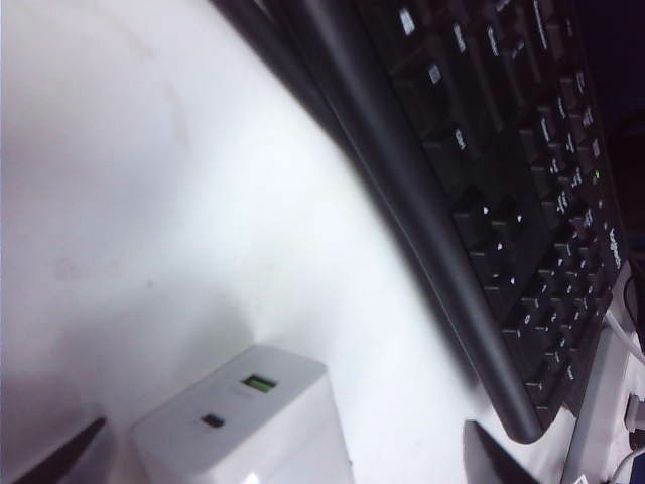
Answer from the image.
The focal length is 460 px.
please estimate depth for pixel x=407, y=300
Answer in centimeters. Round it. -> 19 cm
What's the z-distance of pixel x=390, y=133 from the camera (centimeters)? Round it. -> 14 cm
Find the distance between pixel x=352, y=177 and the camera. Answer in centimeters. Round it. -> 16 cm
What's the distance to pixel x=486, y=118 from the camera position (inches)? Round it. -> 6 in
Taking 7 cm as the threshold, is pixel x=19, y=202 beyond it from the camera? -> yes
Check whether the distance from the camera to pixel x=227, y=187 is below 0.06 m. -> no
